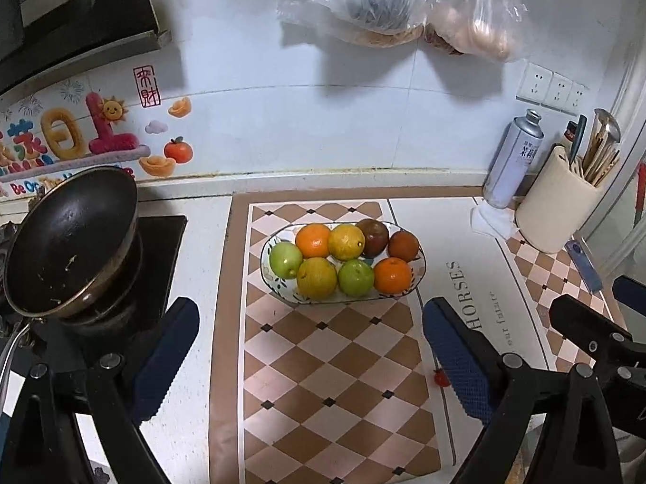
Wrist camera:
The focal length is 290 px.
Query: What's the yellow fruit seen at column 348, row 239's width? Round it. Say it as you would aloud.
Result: five centimetres
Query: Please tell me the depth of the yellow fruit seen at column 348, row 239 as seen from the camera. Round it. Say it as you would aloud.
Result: forty-three centimetres
